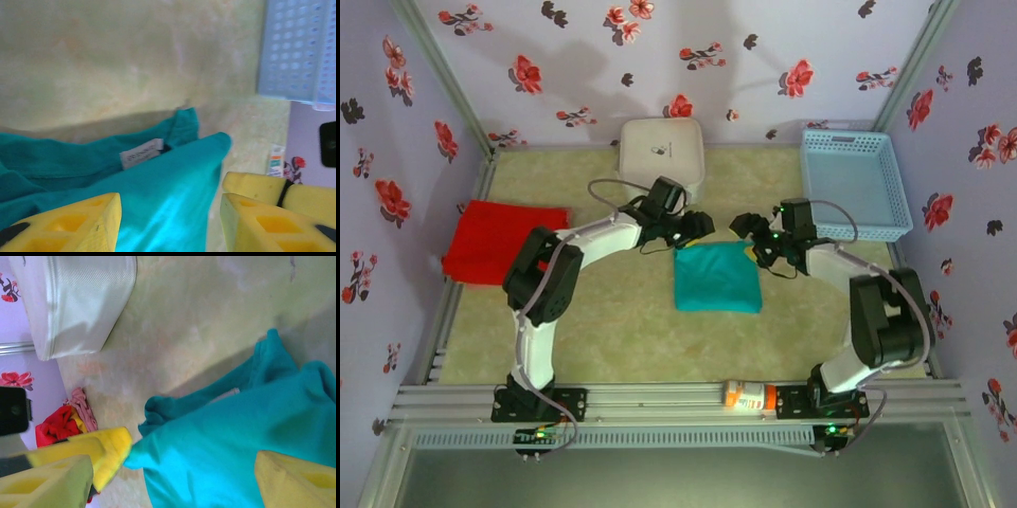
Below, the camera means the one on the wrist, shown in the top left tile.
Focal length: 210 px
(1) If the gripper moves 4.4 centimetres in the direction it points, is it still short of the white neck label seen at (141, 156), or not? Answer in JSON.
Solution: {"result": true}
(2) What's the horizontal offset of the white neck label seen at (141, 156) from the tool tip in this view? Give it in cm. Answer in JSON. Positive means left.
Solution: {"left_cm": 2.5}
